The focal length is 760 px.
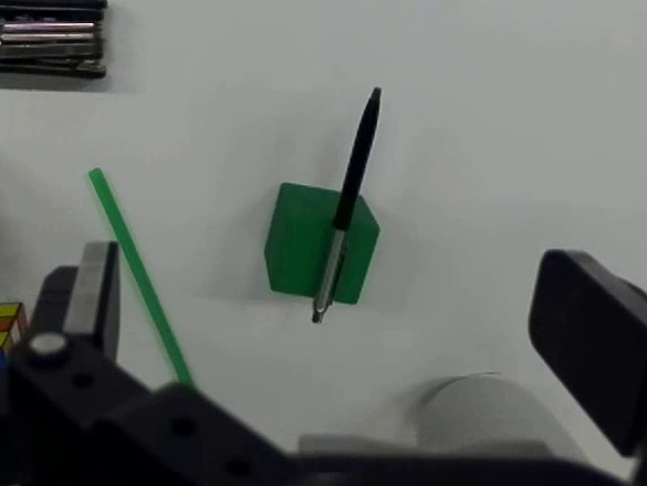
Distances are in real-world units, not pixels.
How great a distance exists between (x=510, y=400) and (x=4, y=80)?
0.367m

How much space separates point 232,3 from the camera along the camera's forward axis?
41.1cm

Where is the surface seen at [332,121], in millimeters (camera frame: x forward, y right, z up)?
(447, 4, 71)

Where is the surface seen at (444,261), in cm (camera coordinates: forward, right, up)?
(49.6, 7.2, -1.1)

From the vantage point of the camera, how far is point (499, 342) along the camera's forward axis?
527 millimetres

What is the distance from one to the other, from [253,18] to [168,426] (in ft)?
1.170

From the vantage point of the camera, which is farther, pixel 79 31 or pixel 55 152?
pixel 55 152

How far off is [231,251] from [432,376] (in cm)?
16.1

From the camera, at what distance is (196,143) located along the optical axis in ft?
1.444

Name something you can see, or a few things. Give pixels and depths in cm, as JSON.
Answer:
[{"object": "pen", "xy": [356, 163], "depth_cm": 40.3}]

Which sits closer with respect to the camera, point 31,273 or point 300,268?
point 300,268

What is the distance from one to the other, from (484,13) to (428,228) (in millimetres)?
129

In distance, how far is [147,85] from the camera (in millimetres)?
421

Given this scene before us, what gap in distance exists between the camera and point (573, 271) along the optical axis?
0.162 metres

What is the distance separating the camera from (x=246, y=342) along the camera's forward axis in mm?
501

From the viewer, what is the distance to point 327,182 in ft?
1.518

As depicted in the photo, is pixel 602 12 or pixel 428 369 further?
pixel 428 369

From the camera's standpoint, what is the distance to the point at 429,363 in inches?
20.75
